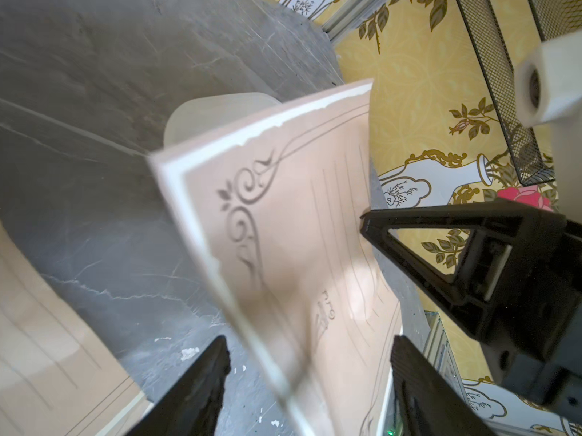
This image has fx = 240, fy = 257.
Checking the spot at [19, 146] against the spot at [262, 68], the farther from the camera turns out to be the spot at [262, 68].
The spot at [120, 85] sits 0.226 m from the camera.
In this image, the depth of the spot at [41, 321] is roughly 0.148 m.
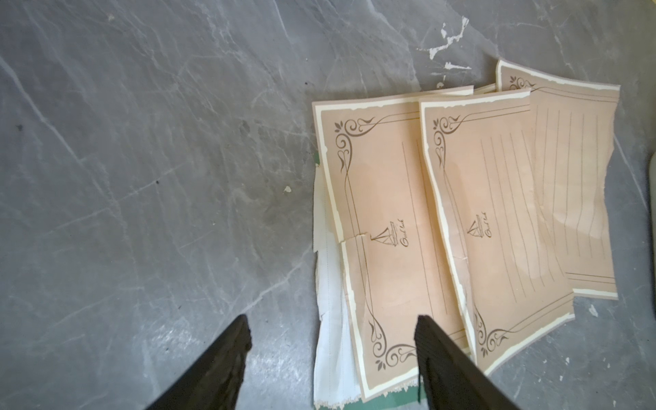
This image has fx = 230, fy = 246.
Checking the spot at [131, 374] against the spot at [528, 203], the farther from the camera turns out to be the spot at [528, 203].
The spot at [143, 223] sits 0.132 m from the camera.
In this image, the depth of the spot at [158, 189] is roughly 0.135 m.
